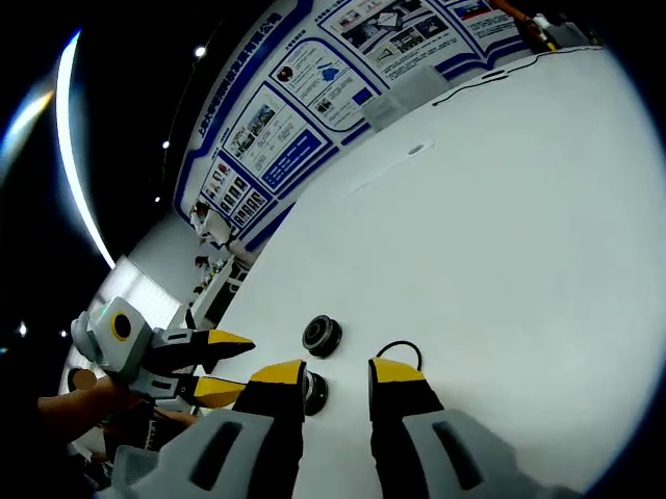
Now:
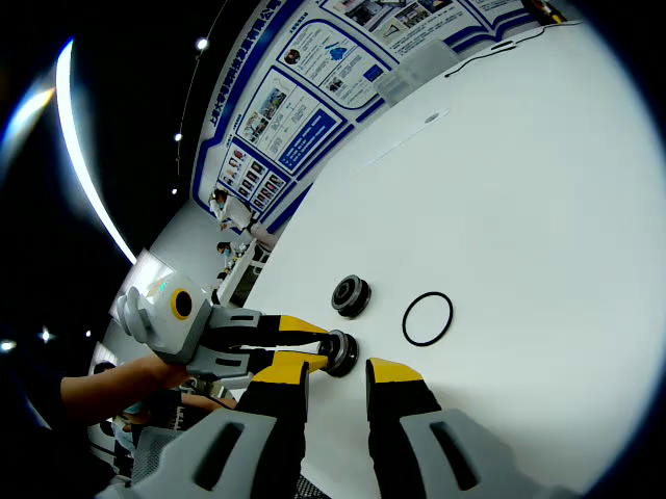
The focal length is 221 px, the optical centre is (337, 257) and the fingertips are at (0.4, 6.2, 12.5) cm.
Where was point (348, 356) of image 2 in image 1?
[317, 396]
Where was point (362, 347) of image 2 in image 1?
[332, 387]
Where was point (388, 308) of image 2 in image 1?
[360, 349]
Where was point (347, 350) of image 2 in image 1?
[315, 391]
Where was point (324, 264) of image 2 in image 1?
[298, 297]
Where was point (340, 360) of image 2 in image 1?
[309, 400]
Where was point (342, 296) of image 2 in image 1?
[313, 337]
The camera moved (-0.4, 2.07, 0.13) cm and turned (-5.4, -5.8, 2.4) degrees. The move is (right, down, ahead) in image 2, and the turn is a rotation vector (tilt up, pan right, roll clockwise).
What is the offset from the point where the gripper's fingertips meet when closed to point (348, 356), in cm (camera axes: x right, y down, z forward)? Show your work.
Match in image 1: (317, 396)
Lens distortion: too large to triangulate
Depth ~ 17.6 cm
Right of the camera ~ 0.9 cm
Down from the camera ~ 8.5 cm
Offset = (right, down, depth) - fingertips = (0.9, 8.5, 17.6) - (0.4, 6.2, 12.5) = (0.5, 2.3, 5.1) cm
Would closing now pinch that exact spot? no
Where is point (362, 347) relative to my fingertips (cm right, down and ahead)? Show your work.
Match in image 1: (332, 387)
Lens distortion: too large to triangulate
Depth ~ 18.5 cm
Right of the camera ~ 2.3 cm
Down from the camera ~ 8.1 cm
Offset = (right, down, depth) - fingertips = (2.3, 8.1, 18.5) - (0.4, 6.2, 12.5) = (1.9, 1.9, 6.0) cm
Would closing now pinch that exact spot? no
